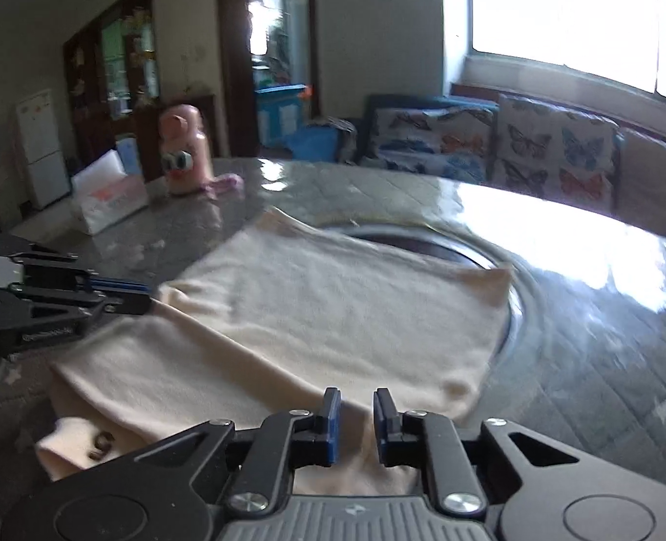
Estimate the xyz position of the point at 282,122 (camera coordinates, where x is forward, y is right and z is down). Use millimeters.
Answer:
(3427, -517, -1490)

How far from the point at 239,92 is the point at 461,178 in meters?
1.919

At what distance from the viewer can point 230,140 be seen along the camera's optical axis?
2.641 m

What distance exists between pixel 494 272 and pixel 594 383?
0.135 meters

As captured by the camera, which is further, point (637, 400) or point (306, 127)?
point (306, 127)

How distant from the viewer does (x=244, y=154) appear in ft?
9.142

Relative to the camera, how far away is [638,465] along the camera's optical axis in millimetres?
136

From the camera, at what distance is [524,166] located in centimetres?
146.2

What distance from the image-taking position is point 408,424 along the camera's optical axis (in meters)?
0.095

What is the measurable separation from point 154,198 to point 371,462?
59.5 cm

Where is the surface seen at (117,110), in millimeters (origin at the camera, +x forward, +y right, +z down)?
(3690, -2717, -2086)

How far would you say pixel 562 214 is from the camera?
0.456 meters

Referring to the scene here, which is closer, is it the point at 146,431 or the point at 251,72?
the point at 146,431

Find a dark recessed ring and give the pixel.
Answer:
[458, 252]

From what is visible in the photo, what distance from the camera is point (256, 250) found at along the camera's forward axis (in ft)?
1.248

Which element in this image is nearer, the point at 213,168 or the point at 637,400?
the point at 637,400

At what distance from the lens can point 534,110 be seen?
1.385 metres

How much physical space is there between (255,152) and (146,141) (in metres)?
0.906
